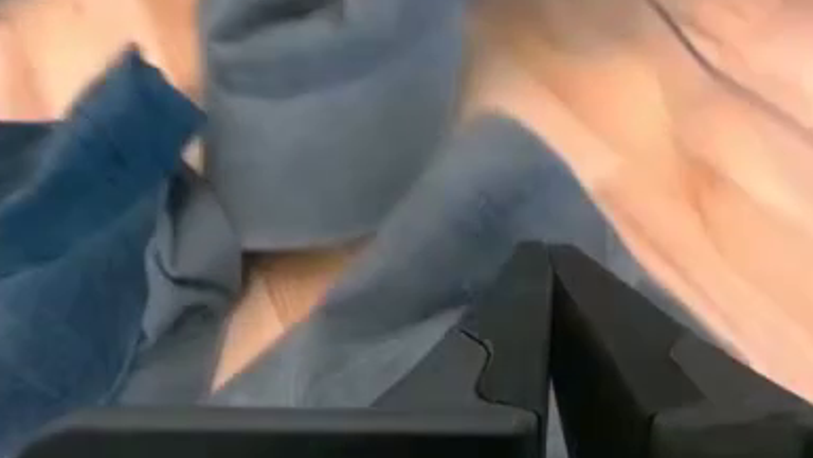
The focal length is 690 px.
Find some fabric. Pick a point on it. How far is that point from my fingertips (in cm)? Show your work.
Where the fingertips would meet: pixel (552, 267), depth ≈ 10.9 cm
Fabric: pixel (335, 62), depth ≈ 33.8 cm
Forward = object depth - fingertip depth = 33.8 - 10.9 = 22.9 cm
Right of the fingertips ≈ -8.4 cm
Down from the fingertips ≈ -6.1 cm
Straight-line distance = √(forward² + right² + down²) = √(22.9² + (-8.4)² + (-6.1)²) = 25.1 cm
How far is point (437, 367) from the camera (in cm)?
6.6
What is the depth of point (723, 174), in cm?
31.4
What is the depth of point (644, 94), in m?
0.35
